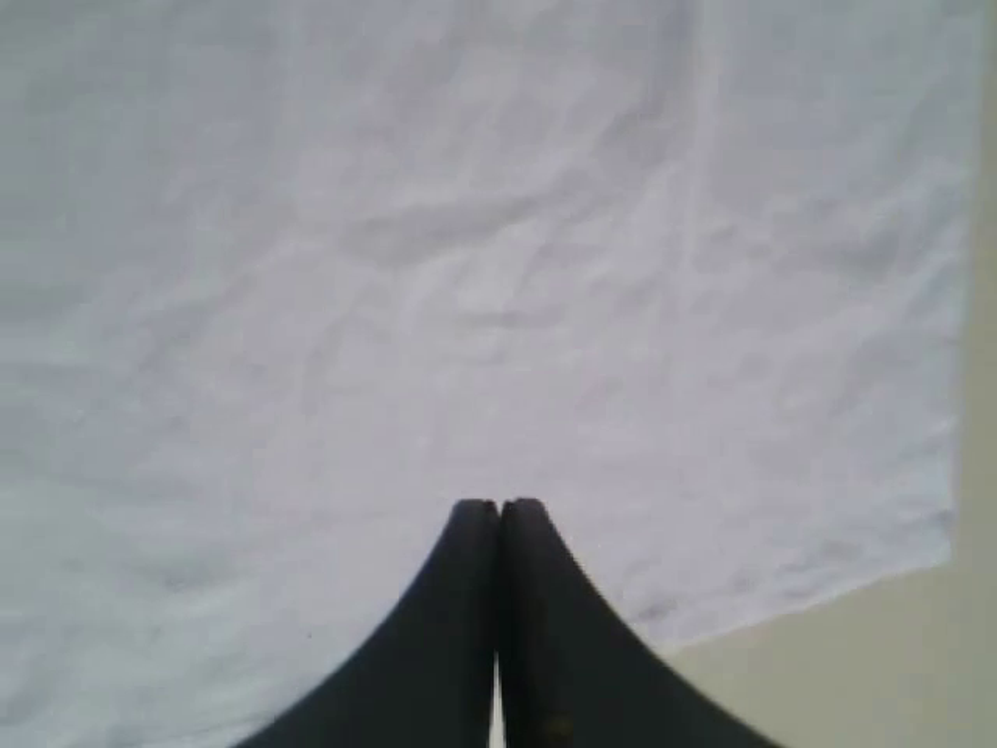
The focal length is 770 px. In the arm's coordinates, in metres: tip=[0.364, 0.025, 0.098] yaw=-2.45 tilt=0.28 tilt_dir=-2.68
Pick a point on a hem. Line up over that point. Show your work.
Hem: pixel (809, 577)
Spot straight below the gripper: (383, 294)
Error right in the picture ~ 0.166 m
Error up in the picture ~ -0.130 m
Picture right, in the arm's axes = (cos(yaw), sin(yaw)) = (cos(-2.45), sin(-2.45)) = (-0.770, -0.638)
Picture up, in the arm's axes = (-sin(yaw), cos(yaw)) = (0.638, -0.770)
Move = error right * picture right + error up * picture up = 0.166 * (-0.770, -0.638) + (-0.130) * (0.638, -0.770) = (-0.211, -0.006) m
Goal = tip + move = (0.364, 0.025) + (-0.211, -0.006) = (0.153, 0.019) m
Length of the move = sqrt((-0.211)**2 + (-0.006)**2) = 0.211 m
Lined up before the move (within 0.02 m)? 0.211 >= 0.02, so no
